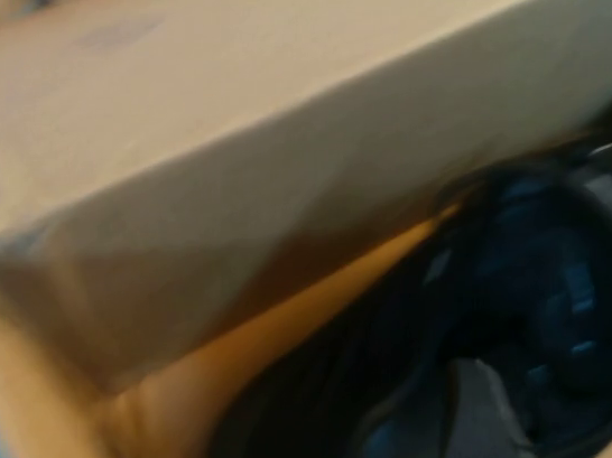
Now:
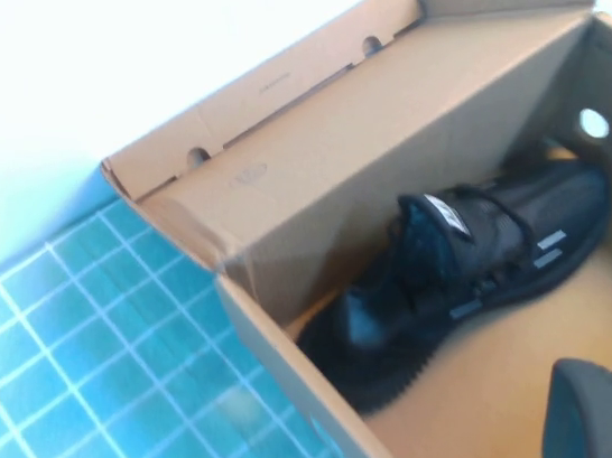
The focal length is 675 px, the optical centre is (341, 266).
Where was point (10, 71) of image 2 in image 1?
out of view
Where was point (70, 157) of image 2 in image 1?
out of view
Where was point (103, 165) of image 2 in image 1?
out of view
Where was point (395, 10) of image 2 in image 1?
out of view
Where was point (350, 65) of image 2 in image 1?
out of view
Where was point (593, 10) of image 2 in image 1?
out of view
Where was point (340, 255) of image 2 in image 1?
[302, 246]
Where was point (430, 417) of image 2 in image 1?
out of view
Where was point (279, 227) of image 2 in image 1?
[171, 170]
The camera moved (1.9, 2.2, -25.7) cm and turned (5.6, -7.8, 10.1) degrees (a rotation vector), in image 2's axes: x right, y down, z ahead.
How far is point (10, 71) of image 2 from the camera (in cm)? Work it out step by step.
In image 1: out of view, so can't triangulate
Estimated depth: about 41.6 cm
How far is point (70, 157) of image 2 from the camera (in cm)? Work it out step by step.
In image 1: out of view, so can't triangulate
Estimated depth: about 49.2 cm
